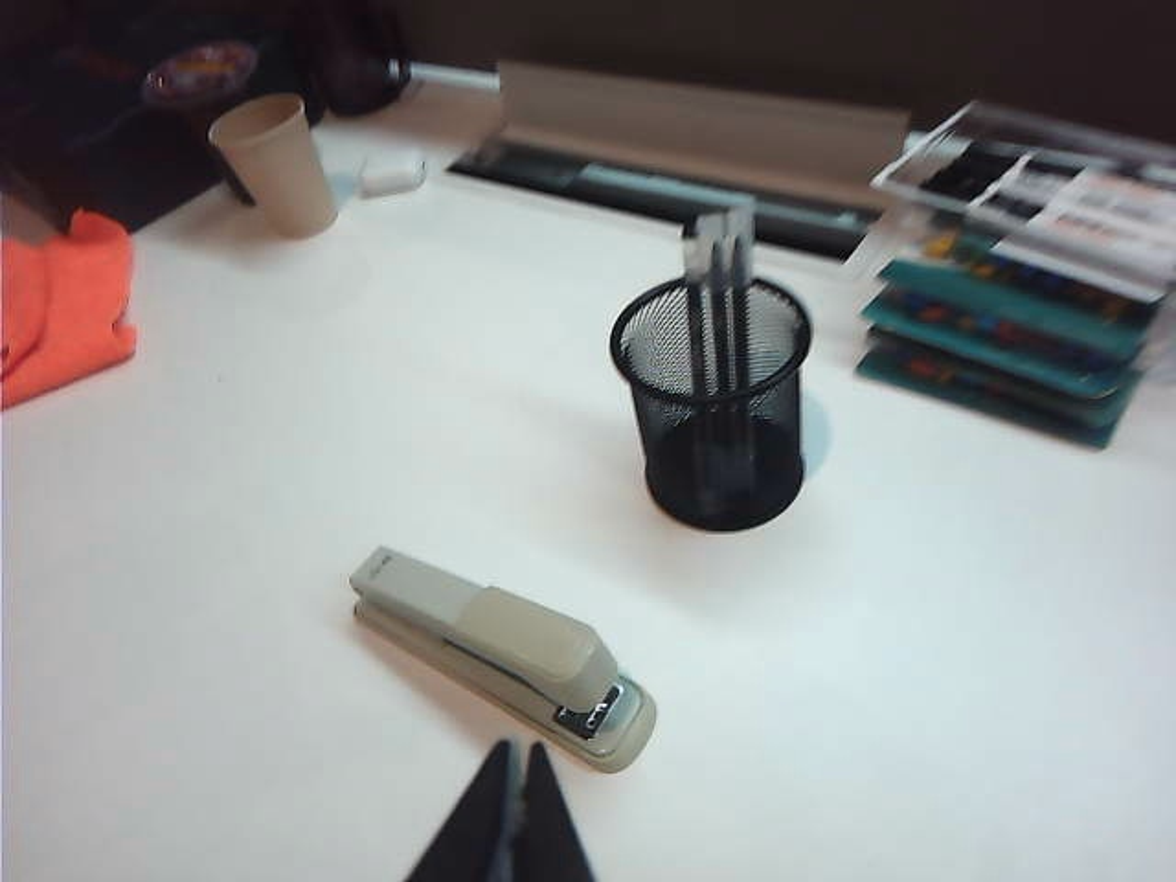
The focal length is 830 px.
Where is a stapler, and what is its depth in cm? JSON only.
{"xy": [533, 660], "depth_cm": 32.6}
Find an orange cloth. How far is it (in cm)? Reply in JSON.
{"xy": [67, 285], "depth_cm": 68.5}
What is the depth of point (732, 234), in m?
0.390
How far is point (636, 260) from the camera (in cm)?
59.3
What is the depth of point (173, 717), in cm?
40.4
